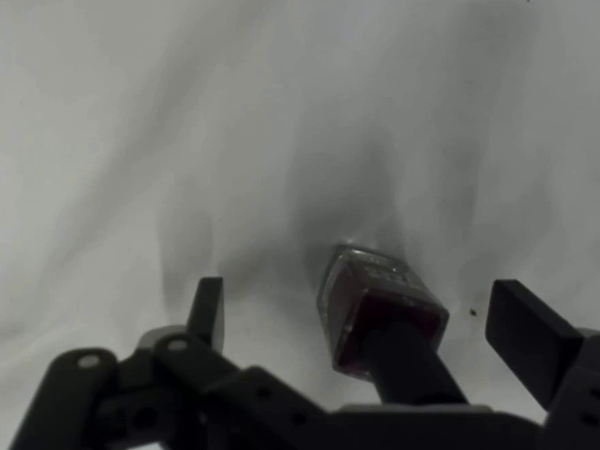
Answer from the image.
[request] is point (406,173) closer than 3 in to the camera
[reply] no
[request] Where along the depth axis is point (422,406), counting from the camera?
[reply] 105 mm
